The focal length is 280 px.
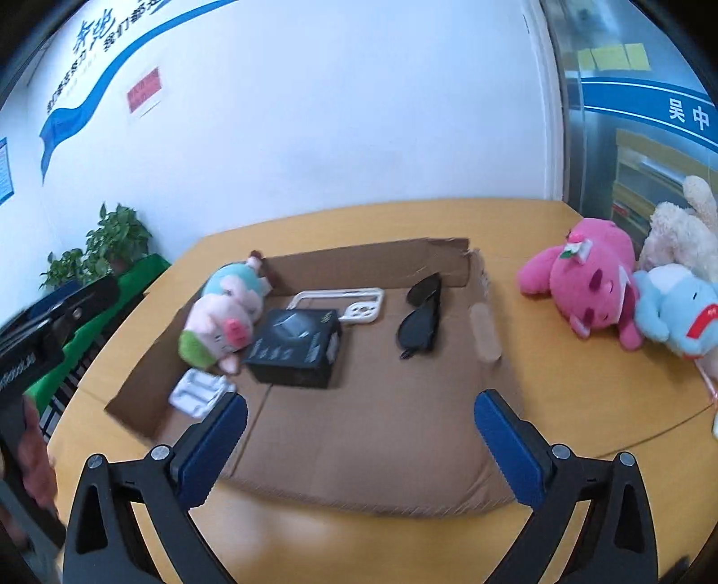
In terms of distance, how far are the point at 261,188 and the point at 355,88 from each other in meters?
0.465

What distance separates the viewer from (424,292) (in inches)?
14.92

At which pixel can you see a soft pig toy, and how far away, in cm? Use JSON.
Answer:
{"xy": [220, 324], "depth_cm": 33.5}

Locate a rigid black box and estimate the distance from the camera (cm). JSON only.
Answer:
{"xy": [296, 348], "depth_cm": 31.4}

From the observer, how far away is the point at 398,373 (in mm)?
315

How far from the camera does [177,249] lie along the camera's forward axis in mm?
1063

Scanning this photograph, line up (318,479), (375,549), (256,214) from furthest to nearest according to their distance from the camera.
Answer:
(256,214) > (318,479) > (375,549)

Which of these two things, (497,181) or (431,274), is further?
(497,181)

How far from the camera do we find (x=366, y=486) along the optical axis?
0.217m

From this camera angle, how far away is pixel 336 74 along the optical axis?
580mm

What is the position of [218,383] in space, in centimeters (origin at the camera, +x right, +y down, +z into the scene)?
(-18.4, 9.4, 32.0)

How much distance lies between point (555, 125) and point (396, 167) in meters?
0.557

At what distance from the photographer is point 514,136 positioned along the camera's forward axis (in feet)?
2.017

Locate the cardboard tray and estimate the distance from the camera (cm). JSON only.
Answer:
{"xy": [359, 467], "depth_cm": 23.4}

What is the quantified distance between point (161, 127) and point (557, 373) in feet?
4.459

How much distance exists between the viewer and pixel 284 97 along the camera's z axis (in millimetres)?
637

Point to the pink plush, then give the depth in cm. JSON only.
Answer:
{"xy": [588, 288], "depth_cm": 25.5}

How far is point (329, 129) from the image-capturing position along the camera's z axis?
0.701 metres

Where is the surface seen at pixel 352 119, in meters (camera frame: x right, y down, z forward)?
(-0.022, -0.569, 0.674)

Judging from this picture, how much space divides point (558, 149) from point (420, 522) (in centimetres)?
99.0

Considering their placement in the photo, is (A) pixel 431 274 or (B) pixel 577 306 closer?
(B) pixel 577 306
